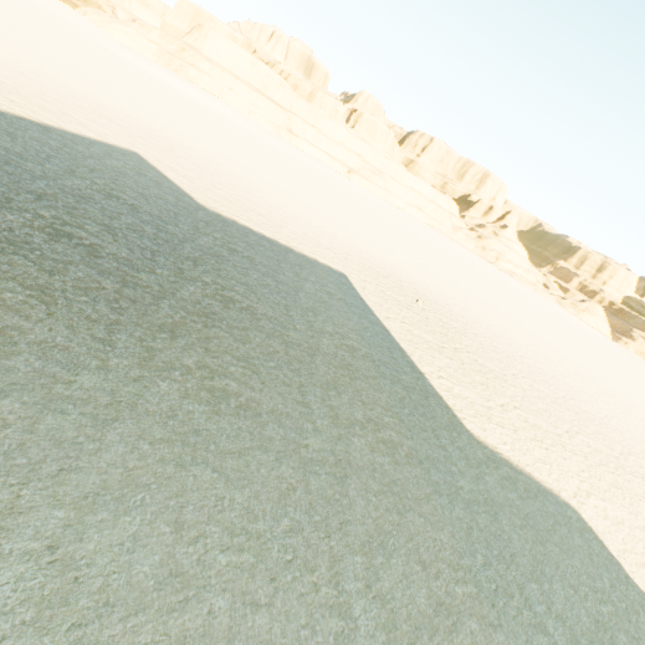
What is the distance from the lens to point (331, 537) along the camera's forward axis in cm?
556

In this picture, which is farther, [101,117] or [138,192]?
[101,117]

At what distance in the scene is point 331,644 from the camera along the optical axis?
436 cm

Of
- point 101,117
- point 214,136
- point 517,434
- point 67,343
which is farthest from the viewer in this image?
point 214,136

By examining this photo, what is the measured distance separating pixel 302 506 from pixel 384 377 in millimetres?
5650

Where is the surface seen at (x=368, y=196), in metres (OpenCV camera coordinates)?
(8.35, -22.65, 71.54)

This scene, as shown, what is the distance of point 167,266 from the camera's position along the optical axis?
32.4 feet

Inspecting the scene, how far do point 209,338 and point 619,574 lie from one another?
10.2 metres

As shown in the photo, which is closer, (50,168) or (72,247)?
(72,247)

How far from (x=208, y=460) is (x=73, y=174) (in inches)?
407

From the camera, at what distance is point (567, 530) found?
900cm

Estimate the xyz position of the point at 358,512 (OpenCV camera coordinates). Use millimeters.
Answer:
(572, 2977, 6206)

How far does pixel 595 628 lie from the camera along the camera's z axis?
6.71 metres

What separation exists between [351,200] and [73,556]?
4875 centimetres

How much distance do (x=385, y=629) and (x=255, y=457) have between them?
2772 millimetres

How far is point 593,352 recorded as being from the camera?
47249 mm

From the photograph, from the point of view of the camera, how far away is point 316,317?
12001 millimetres

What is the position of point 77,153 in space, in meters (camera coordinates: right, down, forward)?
(-8.05, -5.58, 13.35)

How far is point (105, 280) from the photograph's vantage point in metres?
8.04

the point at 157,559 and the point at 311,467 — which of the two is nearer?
the point at 157,559

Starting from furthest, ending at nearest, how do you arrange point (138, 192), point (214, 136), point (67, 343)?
point (214, 136) → point (138, 192) → point (67, 343)

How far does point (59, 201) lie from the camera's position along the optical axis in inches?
387

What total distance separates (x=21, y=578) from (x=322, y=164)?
7736cm
